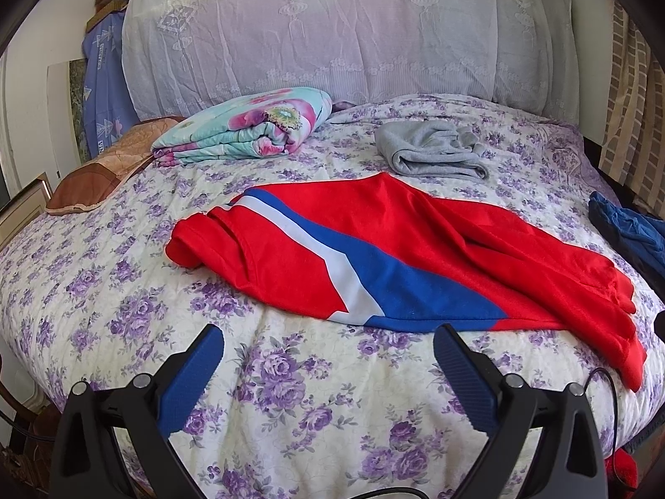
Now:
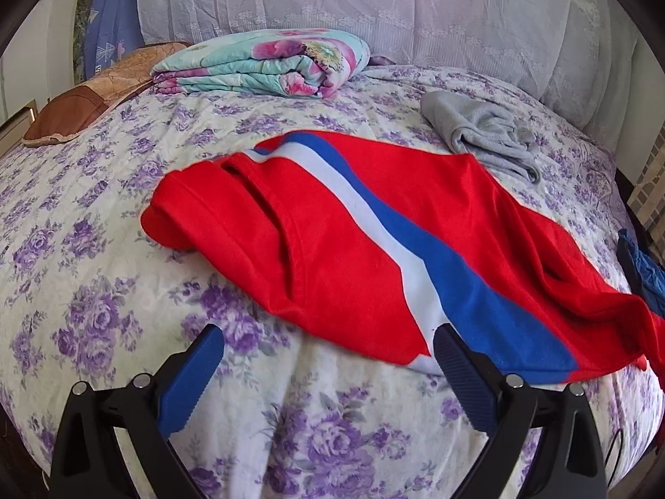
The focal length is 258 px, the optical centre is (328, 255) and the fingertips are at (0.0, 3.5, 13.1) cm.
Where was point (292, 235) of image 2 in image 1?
[245, 247]
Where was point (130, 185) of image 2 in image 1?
[153, 237]
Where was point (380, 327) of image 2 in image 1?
[310, 297]
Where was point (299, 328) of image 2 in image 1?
[259, 302]
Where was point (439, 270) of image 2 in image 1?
[358, 258]
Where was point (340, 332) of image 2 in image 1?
[281, 301]
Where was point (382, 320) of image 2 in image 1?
[311, 293]
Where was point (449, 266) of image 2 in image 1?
[366, 255]
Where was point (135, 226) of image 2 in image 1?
[160, 260]
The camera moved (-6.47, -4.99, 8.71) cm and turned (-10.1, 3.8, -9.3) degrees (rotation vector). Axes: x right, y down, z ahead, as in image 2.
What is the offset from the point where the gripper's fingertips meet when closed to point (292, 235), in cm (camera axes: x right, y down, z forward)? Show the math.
In image 1: (245, 247)
Lens distortion: too large to triangulate
Depth by eye ~ 12.0 cm
Right of the camera = (x - centre x) * depth / focal length = (292 - 328) * 12.0 / 258 = -1.7 cm
Down from the camera = (y - centre y) * depth / focal length = (235 - 255) * 12.0 / 258 = -0.9 cm
From the fingertips = (right, down, depth) - fingertips = (-1.7, -0.9, 12.0) - (0.0, 3.5, 13.1) = (-1.7, -4.4, -1.1) cm
If I closed now, would that point be between the fingertips? no
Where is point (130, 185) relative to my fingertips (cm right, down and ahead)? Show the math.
In image 1: (153, 237)
Lens distortion: too large to triangulate
Depth by eye ~ 18.8 cm
Right of the camera ~ -19.2 cm
Down from the camera ~ -6.8 cm
From the fingertips = (right, down, depth) - fingertips = (-19.2, -6.8, 18.8) - (0.0, 3.5, 13.1) = (-19.2, -10.3, 5.7) cm
If I closed now, would that point be between the fingertips? no
